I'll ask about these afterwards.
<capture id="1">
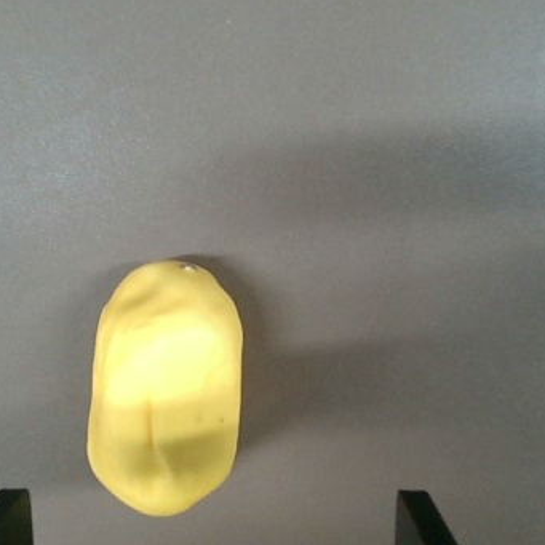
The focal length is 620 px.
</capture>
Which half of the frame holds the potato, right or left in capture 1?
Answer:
left
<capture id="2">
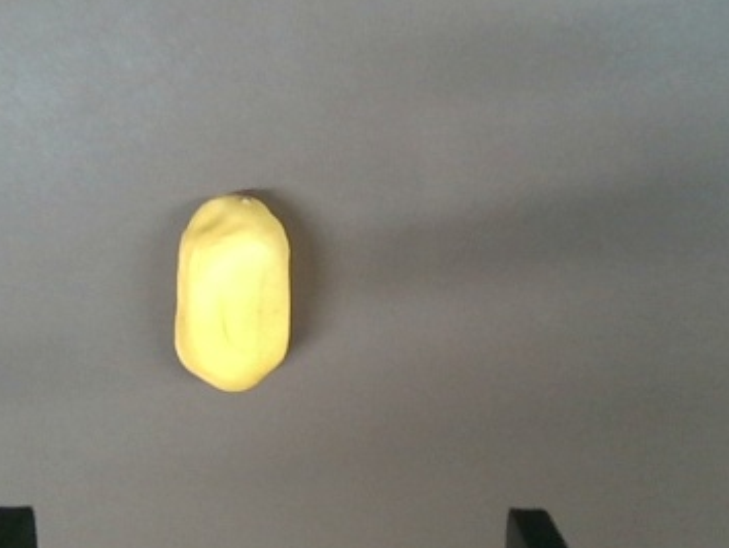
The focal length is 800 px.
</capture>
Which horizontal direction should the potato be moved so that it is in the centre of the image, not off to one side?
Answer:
right
